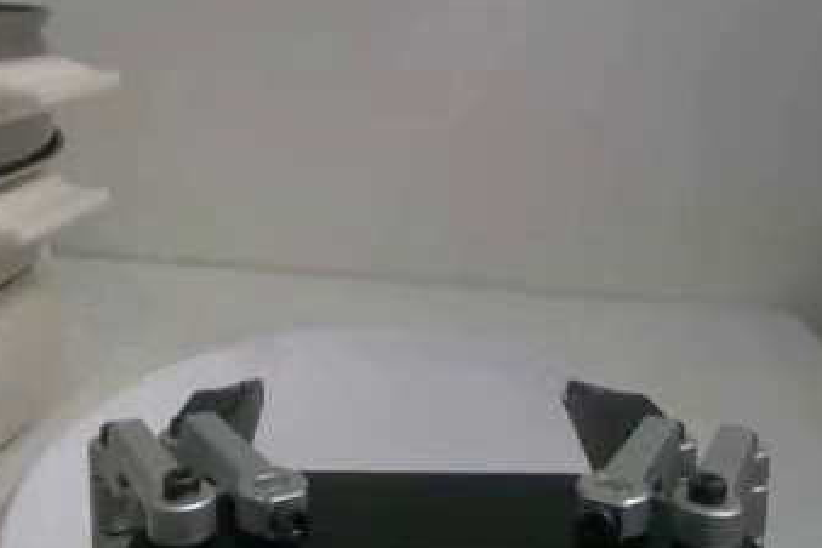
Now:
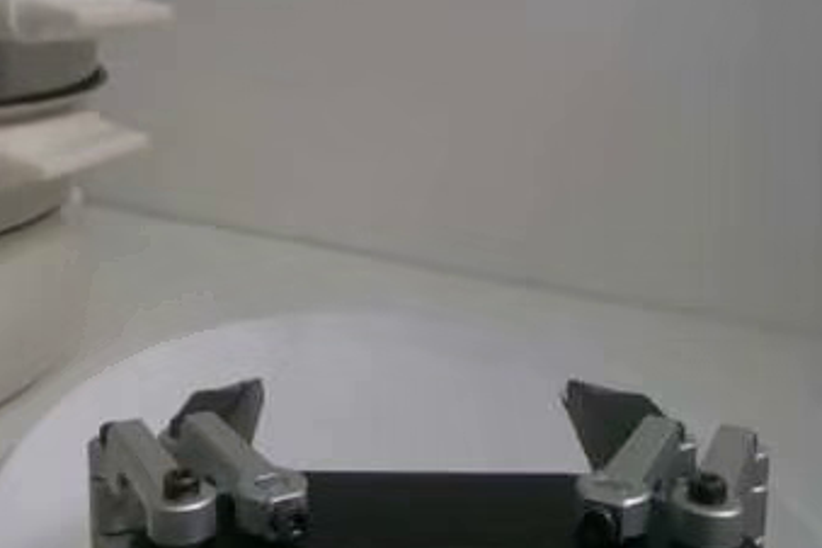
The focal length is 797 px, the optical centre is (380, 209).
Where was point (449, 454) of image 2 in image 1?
[414, 448]
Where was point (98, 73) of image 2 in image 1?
[55, 139]
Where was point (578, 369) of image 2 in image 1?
[527, 357]
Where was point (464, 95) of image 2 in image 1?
[401, 114]
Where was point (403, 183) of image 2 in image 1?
[354, 201]
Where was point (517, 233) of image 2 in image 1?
[465, 237]
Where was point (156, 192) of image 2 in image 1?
[121, 234]
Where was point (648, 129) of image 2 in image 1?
[573, 128]
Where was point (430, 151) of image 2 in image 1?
[375, 169]
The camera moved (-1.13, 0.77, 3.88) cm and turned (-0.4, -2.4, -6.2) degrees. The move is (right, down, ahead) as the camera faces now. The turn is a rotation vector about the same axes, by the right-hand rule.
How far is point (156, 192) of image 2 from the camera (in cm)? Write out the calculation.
In image 1: (121, 234)
Lens distortion: small
Without the rotation = (121, 234) rotated by (0.4, 2.4, 6.2) degrees = (157, 202)
Shift in y = 202 - 192 = 10 px
Pixels from centre = 202 - 209 = -7 px
Depth = (focal length · move down - pixels from centre · move ahead) / shift = (797 · 0.77 - (-7) · 3.88) / 10 = (613.69 - (-27.16)) / 10 = 640.85 / 10 = 64.1 cm
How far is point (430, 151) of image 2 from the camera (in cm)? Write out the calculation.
In image 1: (375, 169)
Lens distortion: small
Without the rotation = (375, 169) rotated by (0.4, 2.4, 6.2) degrees = (413, 165)
Shift in x = 413 - 430 = -17 px
Pixels from centre = 413 - 380 = 33 px
Depth = (focal length · move right - pixels from centre · move ahead) / shift = (797 · (-1.13) - 33 · 3.88) / (-17) = (-900.61 - 128.04) / (-17) = -1028.65 / (-17) = 60.5 cm
